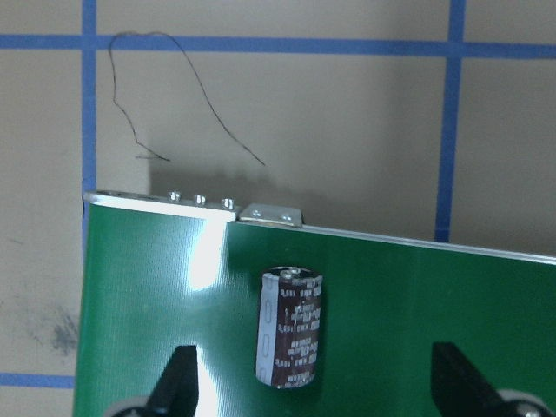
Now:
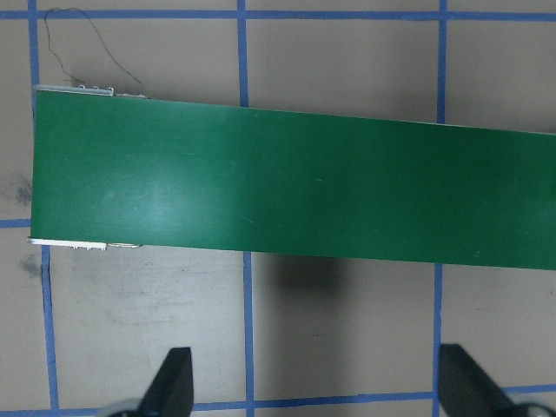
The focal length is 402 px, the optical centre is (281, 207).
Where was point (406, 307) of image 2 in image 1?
out of view
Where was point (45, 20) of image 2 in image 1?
[110, 52]
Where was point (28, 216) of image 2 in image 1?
[68, 372]
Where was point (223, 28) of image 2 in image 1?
[422, 72]
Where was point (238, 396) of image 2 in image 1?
out of view
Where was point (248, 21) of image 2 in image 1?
[465, 61]
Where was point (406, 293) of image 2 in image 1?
out of view
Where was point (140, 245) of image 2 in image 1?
out of view
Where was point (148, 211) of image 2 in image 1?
out of view
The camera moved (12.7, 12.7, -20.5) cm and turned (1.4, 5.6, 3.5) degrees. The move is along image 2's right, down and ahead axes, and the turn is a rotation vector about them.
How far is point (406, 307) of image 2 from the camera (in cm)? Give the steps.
Match in image 1: out of view, so can't triangulate
Depth by eye ~ 51.3 cm
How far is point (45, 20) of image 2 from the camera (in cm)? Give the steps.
Match in image 1: (110, 52)
Lens distortion: small
With the camera's turn undone = (110, 52) rotated by (-1.4, -5.6, -3.5) degrees = (54, 68)
Parallax in y = 68 - 20 = 48 px
Pixels from centre = 68 - 207 = -139 px
Depth = (focal length * move down - pixels from centre * move ahead) / parallax = (402 * 12.7 - (-139) * (-20.5)) / 48 = (5105.4 - 2849.5) / 48 = 2255.9 / 48 = 47.0 cm
